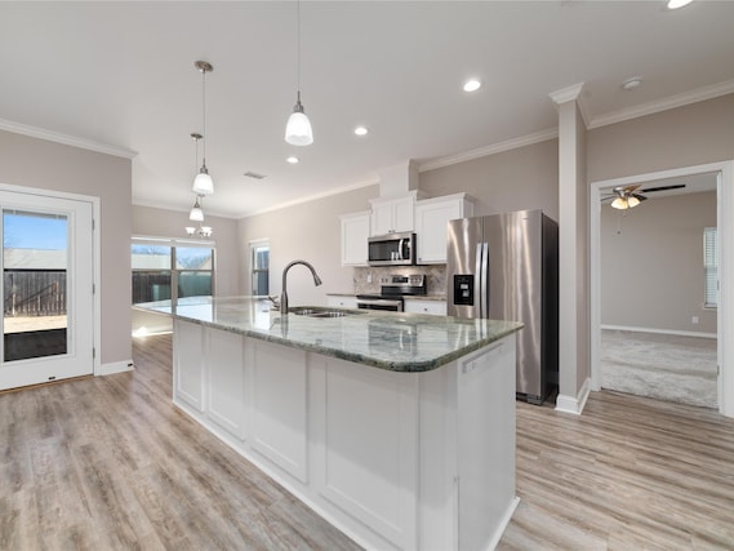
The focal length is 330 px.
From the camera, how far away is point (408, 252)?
4338 millimetres

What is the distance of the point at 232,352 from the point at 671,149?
13.3ft

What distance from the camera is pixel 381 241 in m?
4.68

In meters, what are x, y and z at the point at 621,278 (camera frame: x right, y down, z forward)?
(5.24, 0.05, 6.95)

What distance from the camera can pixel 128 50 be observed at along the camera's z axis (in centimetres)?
220

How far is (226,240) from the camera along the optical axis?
7.90 meters

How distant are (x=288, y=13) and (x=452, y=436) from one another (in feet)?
7.87

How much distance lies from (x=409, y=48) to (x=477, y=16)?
0.46 metres

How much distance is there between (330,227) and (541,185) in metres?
3.45

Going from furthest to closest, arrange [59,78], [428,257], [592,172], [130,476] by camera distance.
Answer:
[428,257]
[592,172]
[59,78]
[130,476]

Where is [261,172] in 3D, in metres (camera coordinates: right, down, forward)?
(-1.61, -1.56, 4.85)

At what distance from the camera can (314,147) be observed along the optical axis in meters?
3.97

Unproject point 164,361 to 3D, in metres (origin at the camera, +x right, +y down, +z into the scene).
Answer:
(-2.82, 1.20, 4.40)

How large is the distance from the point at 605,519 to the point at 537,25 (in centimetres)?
281

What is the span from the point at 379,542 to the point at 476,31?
2.89 meters

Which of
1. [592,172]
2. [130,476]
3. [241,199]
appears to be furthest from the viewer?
[241,199]

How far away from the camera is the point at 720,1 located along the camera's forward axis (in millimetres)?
1974

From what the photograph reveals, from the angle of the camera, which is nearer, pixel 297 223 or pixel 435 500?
pixel 435 500

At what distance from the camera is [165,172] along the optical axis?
480cm

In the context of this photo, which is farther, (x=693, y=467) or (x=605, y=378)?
(x=605, y=378)

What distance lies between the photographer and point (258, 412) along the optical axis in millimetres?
1924

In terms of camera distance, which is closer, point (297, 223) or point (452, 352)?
point (452, 352)

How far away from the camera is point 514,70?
256 centimetres
